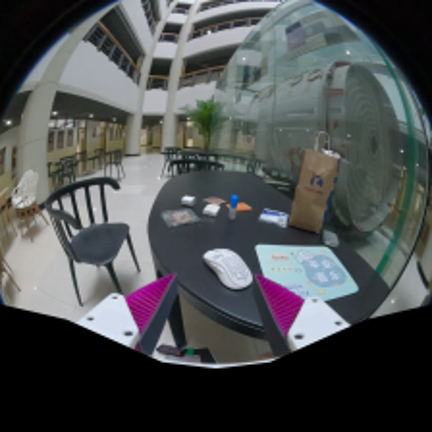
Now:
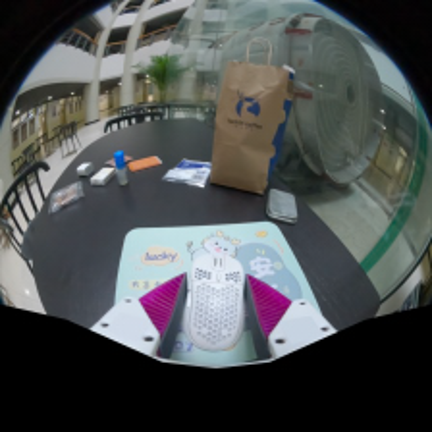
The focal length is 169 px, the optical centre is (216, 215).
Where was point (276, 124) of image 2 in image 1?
[329, 191]
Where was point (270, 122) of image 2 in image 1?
[328, 192]
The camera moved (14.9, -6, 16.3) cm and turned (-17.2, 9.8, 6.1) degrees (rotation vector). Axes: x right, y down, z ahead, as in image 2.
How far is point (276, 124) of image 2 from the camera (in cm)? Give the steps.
In image 1: (329, 191)
Lens distortion: too large to triangulate
Depth by eye ~ 27.2 cm
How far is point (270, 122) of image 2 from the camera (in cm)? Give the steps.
In image 1: (328, 192)
Lens distortion: too large to triangulate
Depth by eye ~ 26.9 cm
